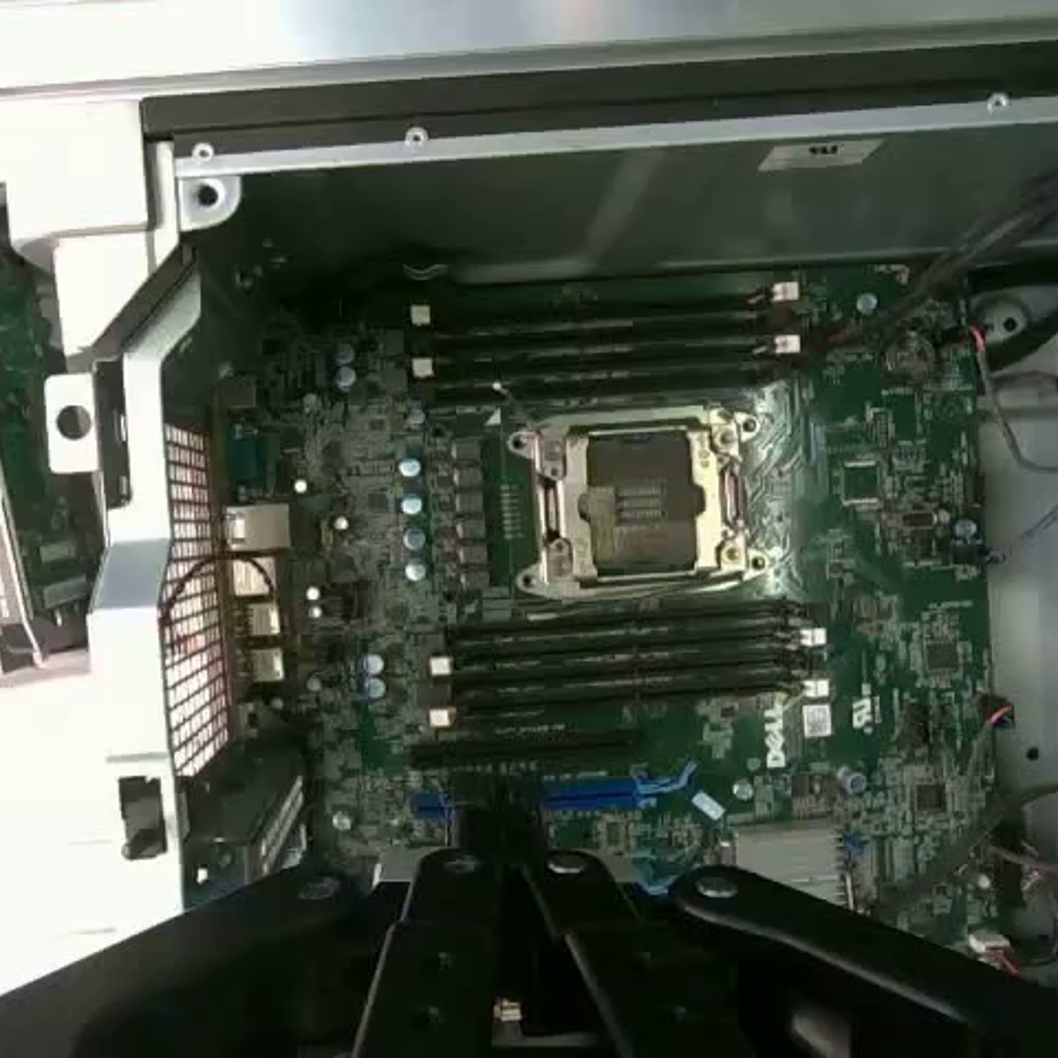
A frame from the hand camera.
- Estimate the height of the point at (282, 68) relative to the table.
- 14.7 centimetres
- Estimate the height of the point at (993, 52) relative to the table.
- 14.6 centimetres
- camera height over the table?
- 35.7 centimetres
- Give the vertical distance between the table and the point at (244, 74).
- 14.7 centimetres
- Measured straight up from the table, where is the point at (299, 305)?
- 0.0 centimetres
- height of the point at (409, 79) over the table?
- 14.9 centimetres
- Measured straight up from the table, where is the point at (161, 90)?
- 15.1 centimetres
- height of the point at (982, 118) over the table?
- 14.3 centimetres
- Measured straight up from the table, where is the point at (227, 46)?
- 14.6 centimetres
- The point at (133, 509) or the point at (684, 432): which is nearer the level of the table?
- the point at (684, 432)
